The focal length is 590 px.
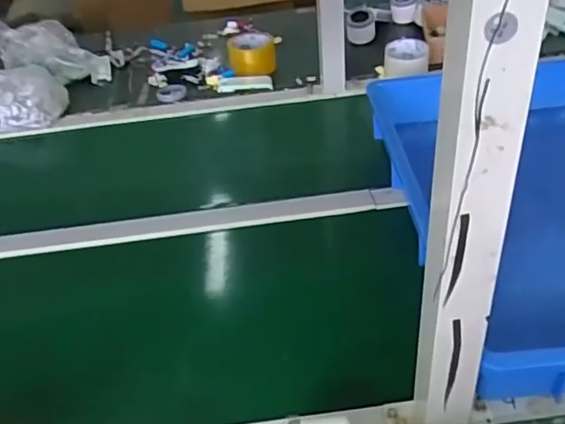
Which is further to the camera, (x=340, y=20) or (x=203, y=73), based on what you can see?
(x=203, y=73)

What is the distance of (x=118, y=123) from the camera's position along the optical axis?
1.116 m

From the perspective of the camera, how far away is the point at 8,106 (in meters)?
1.105

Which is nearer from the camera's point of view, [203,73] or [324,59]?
[324,59]

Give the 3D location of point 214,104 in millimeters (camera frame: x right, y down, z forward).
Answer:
(-135, -214, 1168)

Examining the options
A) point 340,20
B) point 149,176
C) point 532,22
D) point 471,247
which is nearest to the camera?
point 532,22

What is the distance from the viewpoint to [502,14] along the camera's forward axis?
30.1 cm

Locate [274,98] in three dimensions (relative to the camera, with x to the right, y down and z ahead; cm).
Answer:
(-1.6, -22.4, 116.6)

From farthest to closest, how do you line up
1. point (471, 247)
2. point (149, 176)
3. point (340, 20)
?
1. point (149, 176)
2. point (340, 20)
3. point (471, 247)

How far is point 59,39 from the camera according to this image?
1.286m

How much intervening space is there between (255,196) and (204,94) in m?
0.234

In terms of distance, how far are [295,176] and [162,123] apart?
296 mm

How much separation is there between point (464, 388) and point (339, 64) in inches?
29.12

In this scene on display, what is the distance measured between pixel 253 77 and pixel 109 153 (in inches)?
13.25

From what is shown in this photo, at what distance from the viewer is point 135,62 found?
4.403ft

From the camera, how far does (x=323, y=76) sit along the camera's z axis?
1.124 meters

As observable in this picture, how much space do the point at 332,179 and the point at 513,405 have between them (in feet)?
2.424

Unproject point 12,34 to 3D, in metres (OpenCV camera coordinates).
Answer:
(-0.580, -0.382, 1.269)

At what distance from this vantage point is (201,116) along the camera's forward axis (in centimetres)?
115.8

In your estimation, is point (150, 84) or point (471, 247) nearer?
point (471, 247)

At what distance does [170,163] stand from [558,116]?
0.711 metres

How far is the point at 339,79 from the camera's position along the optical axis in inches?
44.22

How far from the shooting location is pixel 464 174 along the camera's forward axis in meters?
0.360
